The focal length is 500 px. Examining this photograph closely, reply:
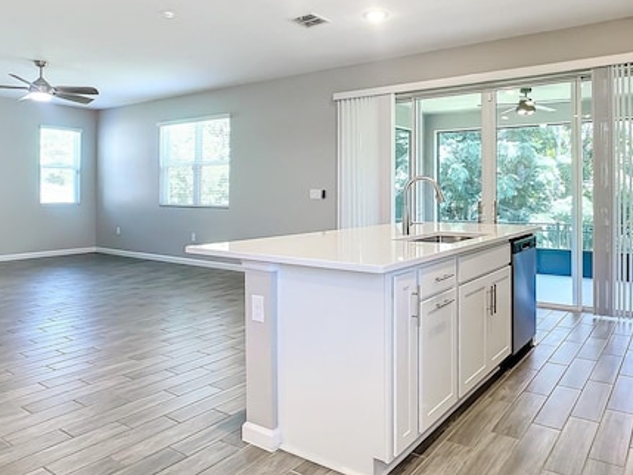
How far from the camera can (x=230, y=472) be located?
2.21 meters

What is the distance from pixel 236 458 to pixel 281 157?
16.4ft

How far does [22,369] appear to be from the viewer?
11.5ft

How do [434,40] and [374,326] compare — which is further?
[434,40]

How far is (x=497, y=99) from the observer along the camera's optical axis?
5.13 m

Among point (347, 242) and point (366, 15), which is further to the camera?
point (366, 15)

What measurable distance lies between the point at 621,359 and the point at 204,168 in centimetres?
632

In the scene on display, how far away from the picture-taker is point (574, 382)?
10.0ft

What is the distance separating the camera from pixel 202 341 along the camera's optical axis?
4035 mm

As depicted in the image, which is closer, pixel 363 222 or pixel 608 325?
pixel 608 325

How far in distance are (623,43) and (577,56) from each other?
38 centimetres

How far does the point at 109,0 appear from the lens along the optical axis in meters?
4.00

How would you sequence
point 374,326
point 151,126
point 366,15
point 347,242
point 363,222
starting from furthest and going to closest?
point 151,126 > point 363,222 > point 366,15 > point 347,242 > point 374,326

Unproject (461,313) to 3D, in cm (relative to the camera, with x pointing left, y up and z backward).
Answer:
(-74, -38, -257)

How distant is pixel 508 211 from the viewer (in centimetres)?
584

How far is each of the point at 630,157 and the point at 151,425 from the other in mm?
4273

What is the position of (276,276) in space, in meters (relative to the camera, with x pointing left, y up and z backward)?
(0.18, -0.17, -2.34)

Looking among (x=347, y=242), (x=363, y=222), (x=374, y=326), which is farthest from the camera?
(x=363, y=222)

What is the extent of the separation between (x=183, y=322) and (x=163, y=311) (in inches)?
20.5

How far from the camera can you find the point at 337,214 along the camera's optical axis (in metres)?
6.36

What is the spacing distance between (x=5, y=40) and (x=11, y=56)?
0.73 m

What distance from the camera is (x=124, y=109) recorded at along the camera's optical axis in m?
9.18

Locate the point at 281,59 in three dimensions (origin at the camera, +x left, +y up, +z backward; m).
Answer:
(0.42, 2.12, -5.87)
